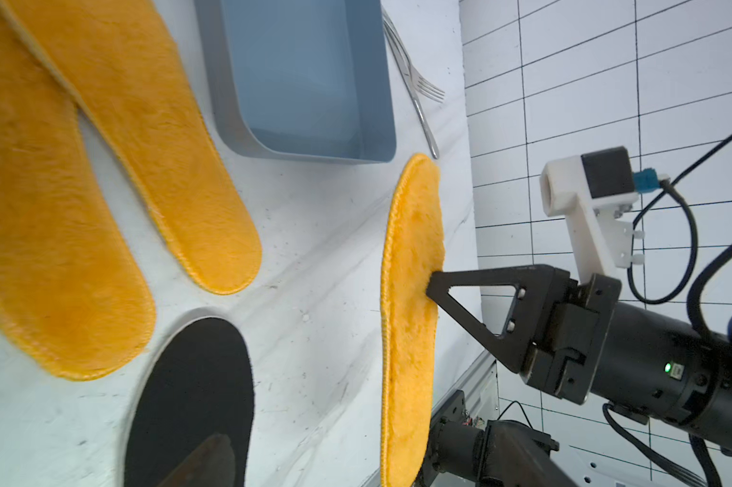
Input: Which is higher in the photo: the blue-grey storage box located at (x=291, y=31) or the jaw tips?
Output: The blue-grey storage box located at (x=291, y=31).
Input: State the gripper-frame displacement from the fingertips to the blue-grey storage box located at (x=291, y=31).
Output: Left by 5.5 cm; up by 13.0 cm; forward by 27.9 cm.
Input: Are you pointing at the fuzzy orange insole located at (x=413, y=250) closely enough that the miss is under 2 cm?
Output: No.
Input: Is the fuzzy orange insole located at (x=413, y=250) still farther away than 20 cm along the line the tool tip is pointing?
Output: No.
